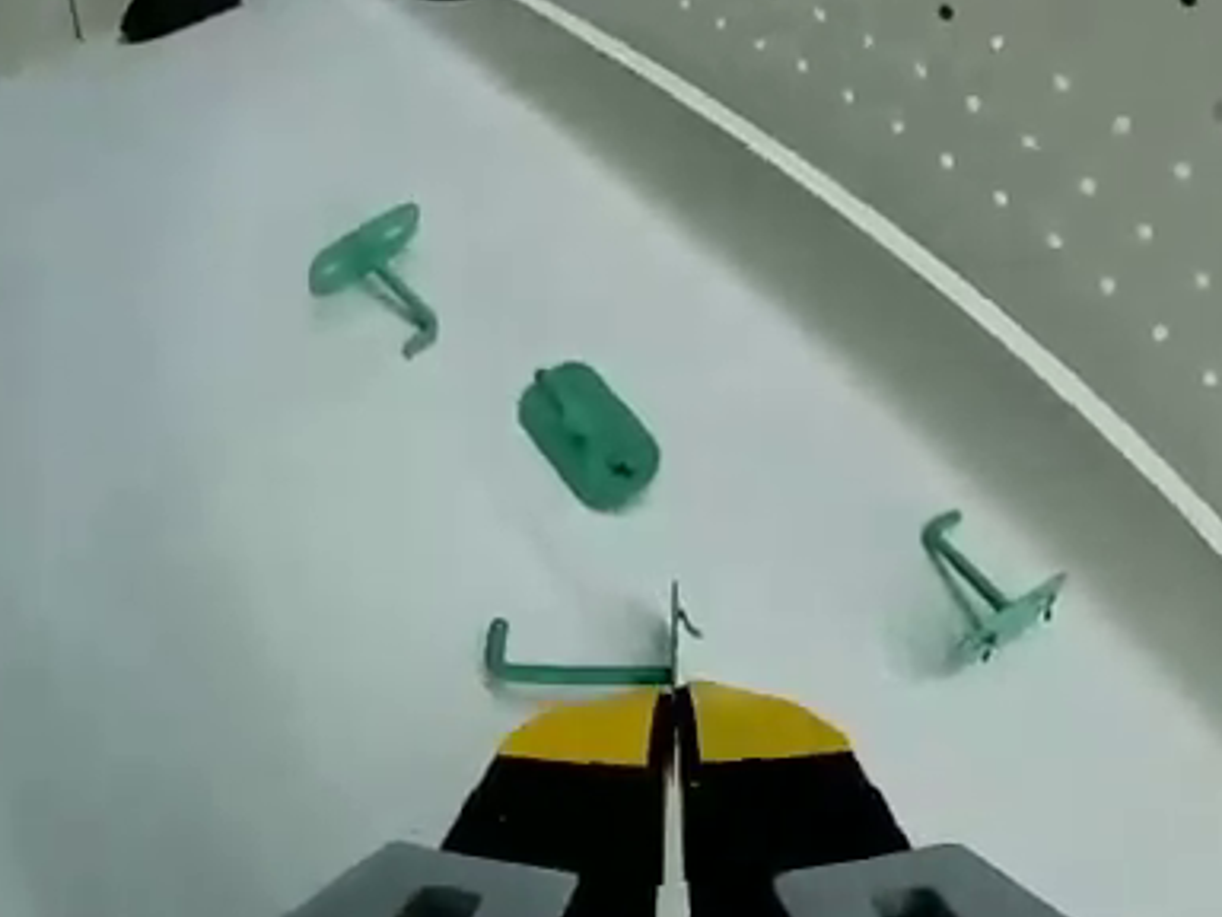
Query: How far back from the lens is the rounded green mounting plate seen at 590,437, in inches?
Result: Roughly 6.8 in.
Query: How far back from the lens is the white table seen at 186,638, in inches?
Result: Roughly 4.7 in.
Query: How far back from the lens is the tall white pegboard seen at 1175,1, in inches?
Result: Roughly 5.5 in.
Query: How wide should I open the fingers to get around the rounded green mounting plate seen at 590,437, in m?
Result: My estimate is 0.024 m.
